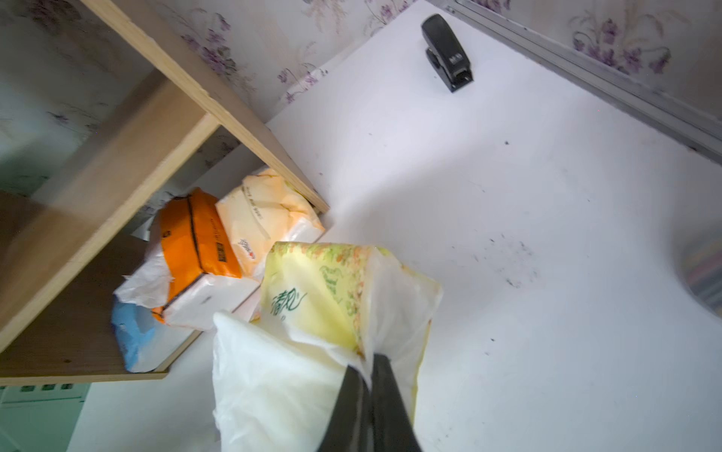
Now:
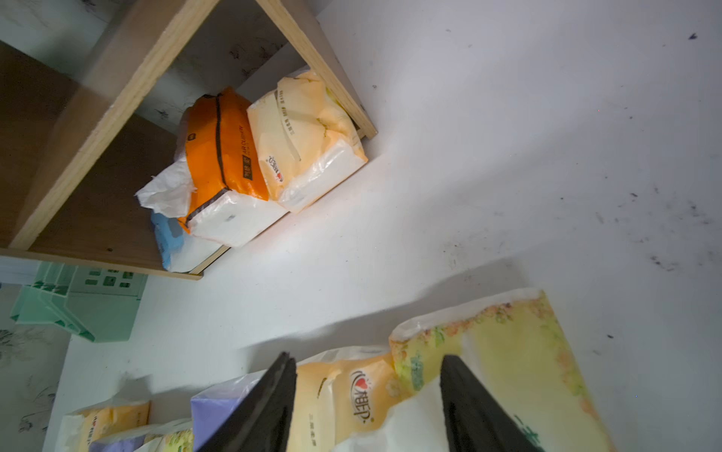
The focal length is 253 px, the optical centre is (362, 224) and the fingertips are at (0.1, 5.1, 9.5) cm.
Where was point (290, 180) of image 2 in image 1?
[261, 257]
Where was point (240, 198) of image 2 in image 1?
[217, 279]
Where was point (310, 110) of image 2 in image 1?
[274, 199]
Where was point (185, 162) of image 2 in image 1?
[162, 256]
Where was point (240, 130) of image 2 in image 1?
[211, 221]
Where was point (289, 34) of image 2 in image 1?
[247, 142]
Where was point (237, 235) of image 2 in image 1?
[212, 315]
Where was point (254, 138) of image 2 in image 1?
[225, 227]
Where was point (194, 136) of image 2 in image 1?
[169, 233]
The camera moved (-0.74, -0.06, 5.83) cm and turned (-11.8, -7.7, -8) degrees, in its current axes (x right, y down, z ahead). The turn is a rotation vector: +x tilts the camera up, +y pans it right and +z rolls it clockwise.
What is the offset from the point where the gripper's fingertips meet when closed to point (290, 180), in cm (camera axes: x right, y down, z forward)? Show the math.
Match in image 1: (261, 257)
Lens distortion: small, but non-square pixels can throw off triangulation
Depth by eye ≈ 23.3 cm
Right of the camera ≈ -6.6 cm
Down from the camera ≈ -3.8 cm
From the fingertips = (right, down, depth) − fingertips = (-6.6, -3.8, 23.3) − (0.1, 5.1, 9.5) = (-6.7, -8.9, 13.8) cm
Would the fingertips close on that exact spot? no
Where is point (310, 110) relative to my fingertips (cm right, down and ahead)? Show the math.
Match in image 1: (274, 199)
Lens distortion: small, but non-square pixels can throw off triangulation
Depth by eye ≈ 22.8 cm
Right of the camera ≈ -4.7 cm
Down from the camera ≈ -9.6 cm
From the fingertips = (right, down, depth) − fingertips = (-4.7, -9.6, 22.8) − (0.1, 5.1, 9.5) = (-4.8, -14.7, 13.3) cm
Would the fingertips close on that exact spot? no
